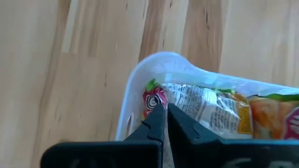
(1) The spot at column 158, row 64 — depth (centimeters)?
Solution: About 14.5 centimeters
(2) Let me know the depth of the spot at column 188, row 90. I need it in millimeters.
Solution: About 127 millimeters
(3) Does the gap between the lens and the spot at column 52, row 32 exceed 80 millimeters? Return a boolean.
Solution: True
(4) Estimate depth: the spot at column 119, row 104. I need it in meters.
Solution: About 0.162 meters
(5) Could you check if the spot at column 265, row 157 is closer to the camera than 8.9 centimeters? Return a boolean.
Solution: True
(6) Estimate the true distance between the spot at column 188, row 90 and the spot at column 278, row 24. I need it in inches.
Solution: About 5.3 inches
